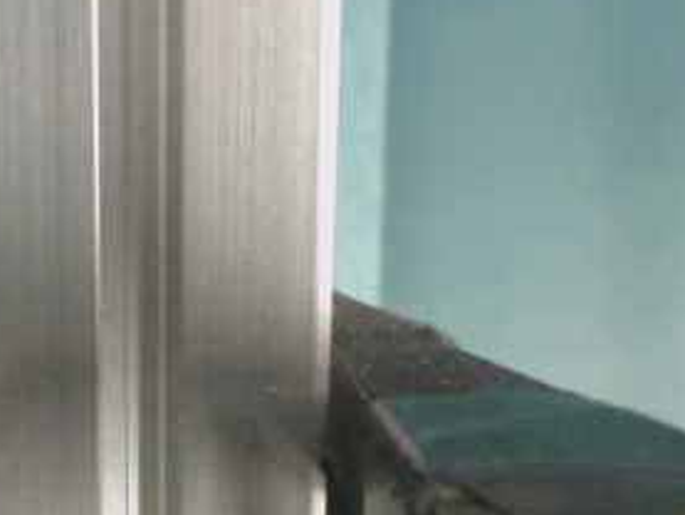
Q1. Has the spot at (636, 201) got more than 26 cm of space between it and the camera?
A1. Yes

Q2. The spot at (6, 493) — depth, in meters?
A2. 0.122 m

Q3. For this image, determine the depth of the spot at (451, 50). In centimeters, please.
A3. 33.0 cm

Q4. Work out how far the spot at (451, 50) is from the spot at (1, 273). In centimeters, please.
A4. 22.2 cm

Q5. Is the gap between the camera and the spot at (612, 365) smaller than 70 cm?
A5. Yes

